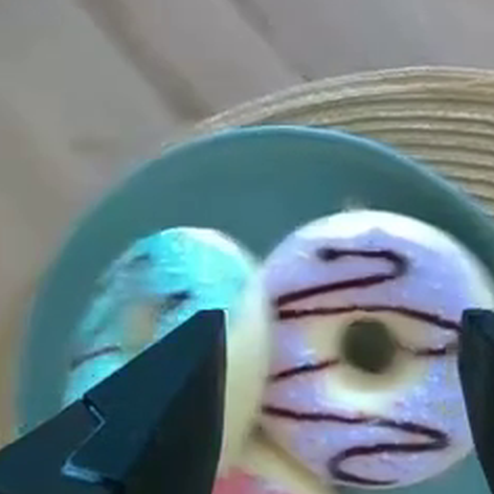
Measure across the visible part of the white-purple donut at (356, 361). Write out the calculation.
Actual size ≈ 7.9 cm
Edge pixels: (383, 214), (383, 486)
Size in the image = 486 - 214 = 272 px
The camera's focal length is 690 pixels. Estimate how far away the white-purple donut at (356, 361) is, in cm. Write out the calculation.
Distance = focal length × actual size / size in the image = 690 × 7.9 / 272 = 20.0 cm
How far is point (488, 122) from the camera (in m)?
0.217
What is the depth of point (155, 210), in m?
0.234
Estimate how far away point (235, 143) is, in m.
0.220
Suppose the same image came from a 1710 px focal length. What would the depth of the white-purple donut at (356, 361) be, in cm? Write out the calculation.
Distance = focal length × actual size / size in the image = 1710 × 7.9 / 272 = 49.7 cm
